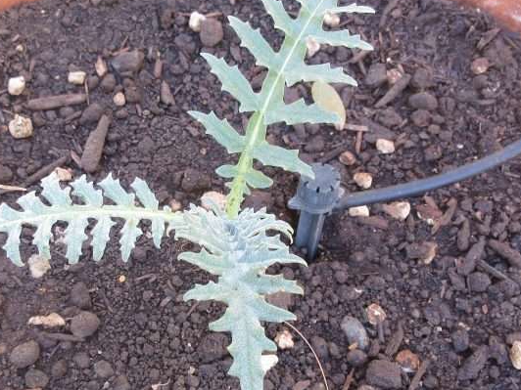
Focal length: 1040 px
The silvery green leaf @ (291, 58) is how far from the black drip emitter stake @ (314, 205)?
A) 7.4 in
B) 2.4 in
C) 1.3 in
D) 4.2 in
B) 2.4 in
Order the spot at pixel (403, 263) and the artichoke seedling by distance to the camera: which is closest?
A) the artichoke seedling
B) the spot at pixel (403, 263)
A) the artichoke seedling
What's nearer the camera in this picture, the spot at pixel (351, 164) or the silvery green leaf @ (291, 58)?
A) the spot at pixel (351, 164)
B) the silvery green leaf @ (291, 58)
B) the silvery green leaf @ (291, 58)
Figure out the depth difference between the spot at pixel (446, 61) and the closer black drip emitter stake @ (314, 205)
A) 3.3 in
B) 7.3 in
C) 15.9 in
A) 3.3 in
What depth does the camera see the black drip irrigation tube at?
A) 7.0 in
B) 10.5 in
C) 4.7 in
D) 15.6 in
D) 15.6 in
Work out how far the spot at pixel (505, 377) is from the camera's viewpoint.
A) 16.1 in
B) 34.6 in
A) 16.1 in
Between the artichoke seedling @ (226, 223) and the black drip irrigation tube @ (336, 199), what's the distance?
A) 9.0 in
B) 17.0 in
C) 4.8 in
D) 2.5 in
D) 2.5 in
